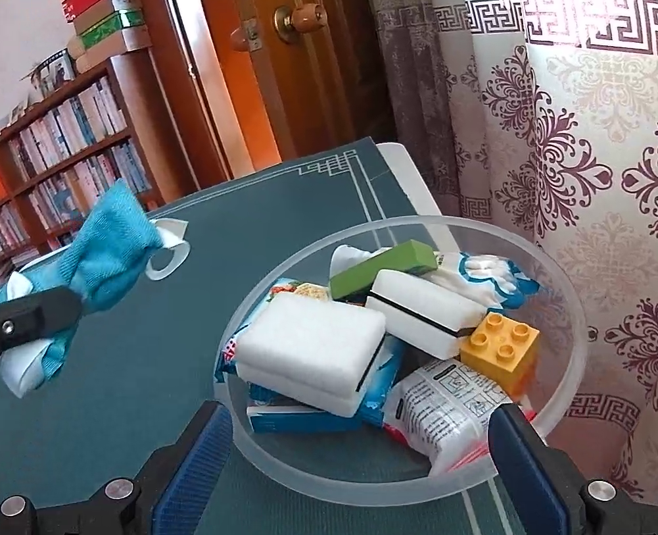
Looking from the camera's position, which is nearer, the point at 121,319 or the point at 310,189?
the point at 121,319

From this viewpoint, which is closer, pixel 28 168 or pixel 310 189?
pixel 310 189

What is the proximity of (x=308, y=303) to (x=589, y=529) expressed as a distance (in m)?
0.156

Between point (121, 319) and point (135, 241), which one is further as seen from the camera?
point (121, 319)

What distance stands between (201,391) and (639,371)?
0.409m

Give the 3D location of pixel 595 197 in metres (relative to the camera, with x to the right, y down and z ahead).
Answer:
(0.199, -0.057, 0.254)

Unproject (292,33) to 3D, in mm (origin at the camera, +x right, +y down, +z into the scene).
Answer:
(-71, -415, 629)

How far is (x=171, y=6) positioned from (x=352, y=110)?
910 millimetres

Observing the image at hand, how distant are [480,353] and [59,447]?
0.333 m

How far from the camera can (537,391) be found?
18.5 centimetres

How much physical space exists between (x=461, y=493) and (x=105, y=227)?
0.678 ft

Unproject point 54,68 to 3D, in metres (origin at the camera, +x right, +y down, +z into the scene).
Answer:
(-1.092, -0.803, 1.184)

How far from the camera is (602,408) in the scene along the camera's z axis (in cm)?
36.3

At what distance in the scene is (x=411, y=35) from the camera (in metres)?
0.753

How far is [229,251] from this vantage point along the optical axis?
0.433 meters

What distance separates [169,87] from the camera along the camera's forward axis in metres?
1.321

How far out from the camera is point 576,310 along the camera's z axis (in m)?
0.196

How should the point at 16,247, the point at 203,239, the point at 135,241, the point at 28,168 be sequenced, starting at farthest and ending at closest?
the point at 16,247 → the point at 28,168 → the point at 203,239 → the point at 135,241

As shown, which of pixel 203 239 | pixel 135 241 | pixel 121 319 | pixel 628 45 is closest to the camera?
pixel 135 241

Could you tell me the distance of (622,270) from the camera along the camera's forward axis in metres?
0.272

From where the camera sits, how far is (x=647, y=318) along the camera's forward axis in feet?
0.921

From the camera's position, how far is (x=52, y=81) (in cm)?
121.5
